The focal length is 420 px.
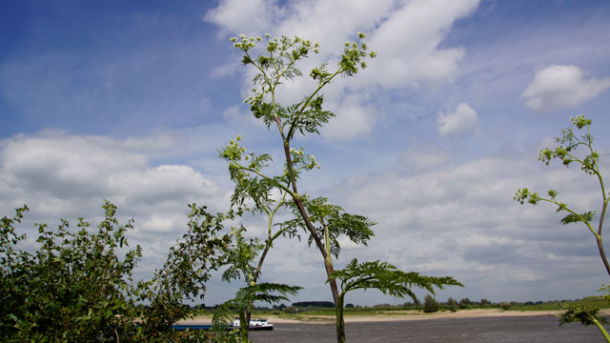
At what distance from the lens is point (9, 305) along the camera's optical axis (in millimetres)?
4715

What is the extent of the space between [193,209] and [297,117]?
1.73 meters

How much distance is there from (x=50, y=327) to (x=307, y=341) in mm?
53874

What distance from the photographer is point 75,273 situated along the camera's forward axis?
4.92m

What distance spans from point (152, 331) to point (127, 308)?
0.40 m

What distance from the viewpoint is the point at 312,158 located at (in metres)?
6.53

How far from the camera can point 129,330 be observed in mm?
4840

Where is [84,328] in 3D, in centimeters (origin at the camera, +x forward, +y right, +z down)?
(439, -230, 164)

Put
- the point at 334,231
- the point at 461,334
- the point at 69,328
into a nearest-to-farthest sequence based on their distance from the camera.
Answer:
the point at 69,328, the point at 334,231, the point at 461,334

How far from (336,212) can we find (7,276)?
3953mm

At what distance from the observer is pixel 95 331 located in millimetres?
4715

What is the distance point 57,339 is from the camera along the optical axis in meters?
4.21

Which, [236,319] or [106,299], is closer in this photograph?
[106,299]

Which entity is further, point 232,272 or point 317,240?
point 232,272

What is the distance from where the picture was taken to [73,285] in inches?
184

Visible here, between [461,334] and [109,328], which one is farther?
[461,334]

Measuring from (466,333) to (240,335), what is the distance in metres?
68.4

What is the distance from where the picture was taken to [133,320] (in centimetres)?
491

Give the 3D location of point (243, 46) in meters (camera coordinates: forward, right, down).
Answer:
(5.75, -0.84, -1.71)

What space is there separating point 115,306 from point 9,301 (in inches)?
50.8

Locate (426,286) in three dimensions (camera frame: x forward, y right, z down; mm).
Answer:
(3900, 1127, 1065)

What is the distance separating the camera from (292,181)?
5.03 meters

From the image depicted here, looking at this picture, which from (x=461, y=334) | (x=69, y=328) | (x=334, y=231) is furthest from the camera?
(x=461, y=334)
